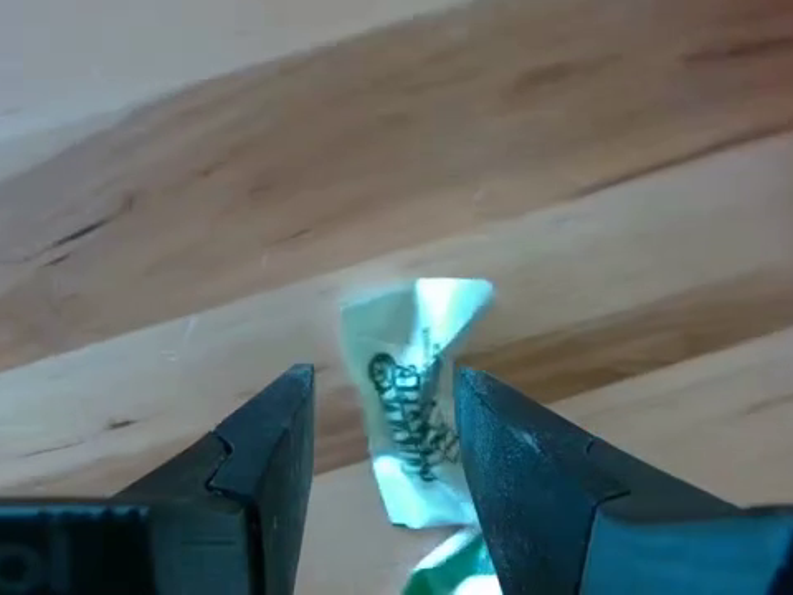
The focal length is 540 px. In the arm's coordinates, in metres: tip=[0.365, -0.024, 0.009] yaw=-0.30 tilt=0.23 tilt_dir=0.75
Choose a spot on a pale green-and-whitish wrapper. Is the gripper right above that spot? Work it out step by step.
Pale green-and-whitish wrapper: pixel (403, 328)
Where the gripper would land: (388, 387)
Error right in the image ≈ 0.003 m
Error up in the image ≈ 0.013 m
Image right, in the arm's axes = (cos(yaw), sin(yaw)) = (cos(-0.30), sin(-0.30)) = (0.955, -0.296)
Image up, in the arm's axes = (-sin(yaw), cos(yaw)) = (0.296, 0.955)
Move = error right × image right + error up × image up = 0.003 × (0.955, -0.296) + 0.013 × (0.296, 0.955) = (0.007, 0.012) m
Target = tip + move = (0.365, -0.024) + (0.007, 0.012) = (0.372, -0.012) m
Length of the move = √(0.007² + 0.012²) = 0.014 m
Lined up (within 0.02 m)? 0.014 < 0.02, so yes
